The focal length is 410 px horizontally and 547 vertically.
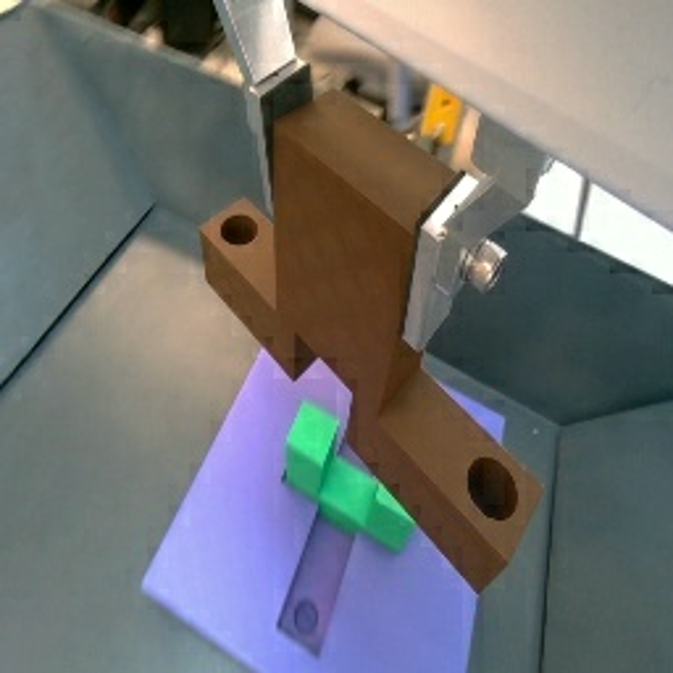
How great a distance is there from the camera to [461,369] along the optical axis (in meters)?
0.468

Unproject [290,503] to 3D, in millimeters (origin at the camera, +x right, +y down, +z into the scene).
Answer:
(-31, 101, 330)

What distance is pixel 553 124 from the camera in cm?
6.7

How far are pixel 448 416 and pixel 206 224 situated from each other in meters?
0.139

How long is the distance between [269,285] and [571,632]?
1.094ft

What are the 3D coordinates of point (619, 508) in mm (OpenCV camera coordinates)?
(255, 114, 358)

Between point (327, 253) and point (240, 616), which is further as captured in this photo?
point (240, 616)

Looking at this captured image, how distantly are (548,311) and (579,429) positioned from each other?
0.106m

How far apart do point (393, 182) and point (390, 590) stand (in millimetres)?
258

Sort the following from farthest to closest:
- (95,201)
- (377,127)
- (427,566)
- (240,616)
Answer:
1. (95,201)
2. (427,566)
3. (240,616)
4. (377,127)

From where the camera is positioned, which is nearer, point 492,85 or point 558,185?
point 492,85

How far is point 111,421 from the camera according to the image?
1.321 feet

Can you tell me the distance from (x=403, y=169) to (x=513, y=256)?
30.5 centimetres

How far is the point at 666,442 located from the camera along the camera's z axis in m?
0.361

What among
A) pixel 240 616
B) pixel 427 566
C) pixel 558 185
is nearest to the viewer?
pixel 240 616

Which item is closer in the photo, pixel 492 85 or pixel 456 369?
pixel 492 85

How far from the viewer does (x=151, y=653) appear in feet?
1.054

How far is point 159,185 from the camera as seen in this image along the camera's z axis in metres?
0.527

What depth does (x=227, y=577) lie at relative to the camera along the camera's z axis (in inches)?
11.86

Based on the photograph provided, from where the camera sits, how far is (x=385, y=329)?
0.445ft

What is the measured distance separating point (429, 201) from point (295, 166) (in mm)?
44

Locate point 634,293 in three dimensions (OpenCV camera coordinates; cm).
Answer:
(26.7, -2.8, 35.5)

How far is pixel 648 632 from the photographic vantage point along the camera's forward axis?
0.989ft
